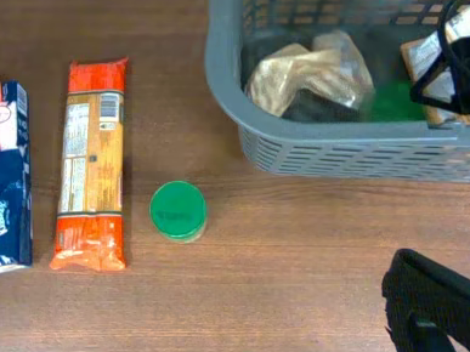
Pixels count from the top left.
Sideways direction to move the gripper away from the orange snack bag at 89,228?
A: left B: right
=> B
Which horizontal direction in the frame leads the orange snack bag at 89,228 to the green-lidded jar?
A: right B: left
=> A
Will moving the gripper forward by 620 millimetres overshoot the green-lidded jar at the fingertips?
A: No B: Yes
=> B
